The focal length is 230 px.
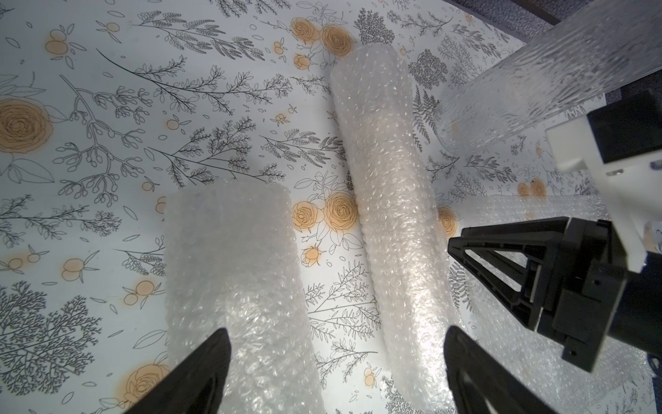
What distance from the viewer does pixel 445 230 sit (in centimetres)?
30.3

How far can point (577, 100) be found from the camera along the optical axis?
21.1 cm

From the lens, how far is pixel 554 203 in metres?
0.393

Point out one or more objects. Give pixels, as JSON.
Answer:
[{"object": "bare clear glass vase", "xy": [519, 89]}]

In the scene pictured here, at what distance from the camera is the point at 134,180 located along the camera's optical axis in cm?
19.0

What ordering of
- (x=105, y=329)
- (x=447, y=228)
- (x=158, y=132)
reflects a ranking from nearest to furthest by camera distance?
(x=105, y=329)
(x=158, y=132)
(x=447, y=228)

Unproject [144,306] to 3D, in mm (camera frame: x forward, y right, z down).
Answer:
(181, -148, 74)

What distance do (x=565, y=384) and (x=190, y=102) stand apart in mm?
595

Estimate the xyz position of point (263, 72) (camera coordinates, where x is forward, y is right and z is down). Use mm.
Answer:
(242, -73, -130)

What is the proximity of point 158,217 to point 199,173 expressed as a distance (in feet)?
0.153

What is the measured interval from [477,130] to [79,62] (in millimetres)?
387

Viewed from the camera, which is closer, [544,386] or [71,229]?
[71,229]

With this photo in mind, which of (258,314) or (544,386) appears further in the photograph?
(544,386)

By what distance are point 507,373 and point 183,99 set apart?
0.897ft

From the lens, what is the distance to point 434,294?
0.203 metres

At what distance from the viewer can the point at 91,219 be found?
0.177m

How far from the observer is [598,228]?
0.156m

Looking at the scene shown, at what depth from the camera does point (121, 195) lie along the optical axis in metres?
0.185
